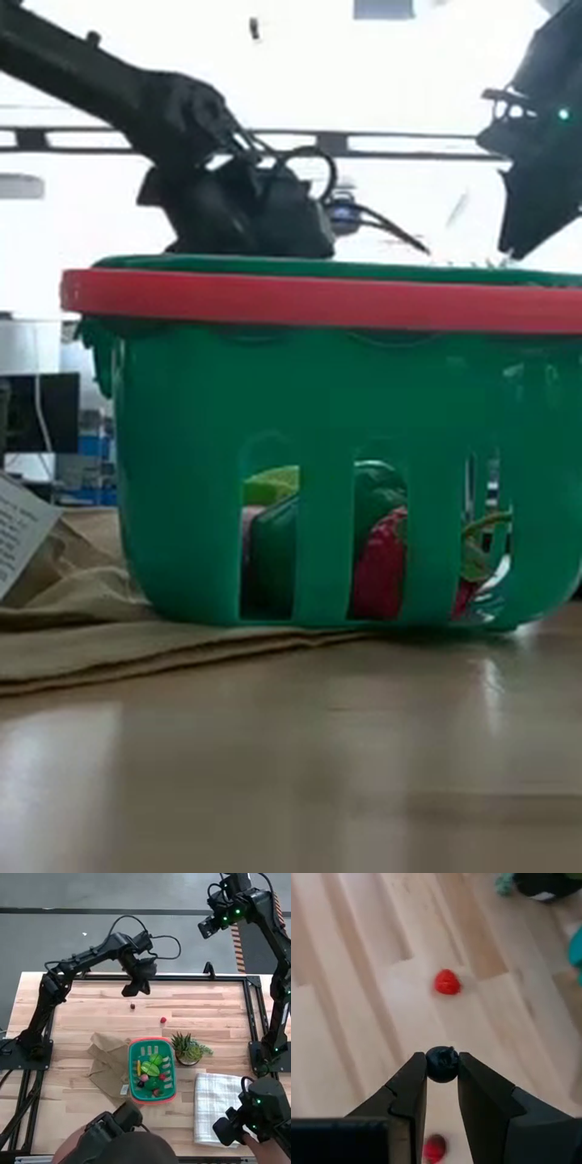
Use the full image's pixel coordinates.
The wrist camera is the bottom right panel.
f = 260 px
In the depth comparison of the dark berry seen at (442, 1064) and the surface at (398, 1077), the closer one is the surface at (398, 1077).
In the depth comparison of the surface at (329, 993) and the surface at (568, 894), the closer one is the surface at (329, 993).
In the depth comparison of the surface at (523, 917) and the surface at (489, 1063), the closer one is the surface at (489, 1063).
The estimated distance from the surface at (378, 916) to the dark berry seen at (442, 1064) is 21 centimeters.
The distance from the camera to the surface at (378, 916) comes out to 27 centimeters.
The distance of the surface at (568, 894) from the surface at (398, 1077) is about 29 centimeters.
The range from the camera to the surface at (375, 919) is 26 centimeters.
